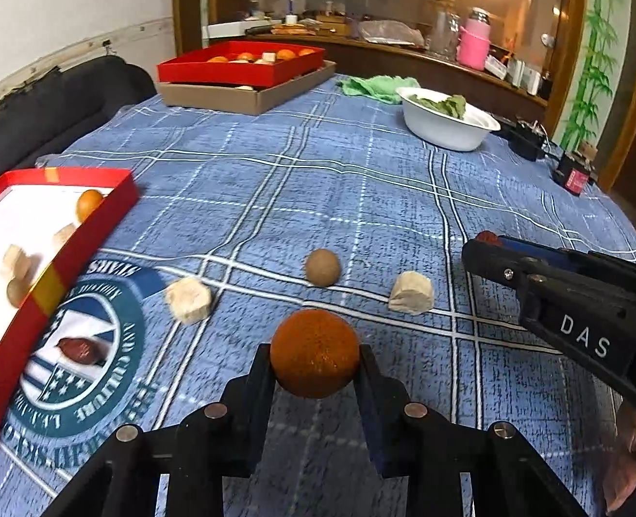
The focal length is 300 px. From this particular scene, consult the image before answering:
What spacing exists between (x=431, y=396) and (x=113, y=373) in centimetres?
16.8

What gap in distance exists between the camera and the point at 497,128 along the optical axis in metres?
0.31

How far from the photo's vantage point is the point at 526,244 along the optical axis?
0.14 m

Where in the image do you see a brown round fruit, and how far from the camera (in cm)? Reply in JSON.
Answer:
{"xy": [322, 267], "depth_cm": 16.7}

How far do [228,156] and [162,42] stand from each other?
4.922 feet

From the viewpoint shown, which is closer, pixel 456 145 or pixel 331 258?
pixel 331 258

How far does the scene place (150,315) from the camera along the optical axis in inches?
6.05

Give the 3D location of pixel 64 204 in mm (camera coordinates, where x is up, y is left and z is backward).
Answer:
(59, 251, -215)

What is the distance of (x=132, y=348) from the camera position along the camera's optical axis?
137mm

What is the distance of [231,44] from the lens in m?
0.54

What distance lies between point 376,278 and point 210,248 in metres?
0.11

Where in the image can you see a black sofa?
(39, 123)

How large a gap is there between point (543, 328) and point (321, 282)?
0.12m

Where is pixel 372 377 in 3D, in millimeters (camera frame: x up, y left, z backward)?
(-38, -18, -90)

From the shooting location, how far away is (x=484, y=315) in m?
0.17

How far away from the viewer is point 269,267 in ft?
0.60

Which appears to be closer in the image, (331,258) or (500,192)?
(331,258)

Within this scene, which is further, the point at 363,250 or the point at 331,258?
the point at 363,250

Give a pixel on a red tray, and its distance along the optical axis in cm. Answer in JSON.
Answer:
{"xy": [64, 268], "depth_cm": 15.1}

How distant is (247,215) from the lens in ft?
0.73
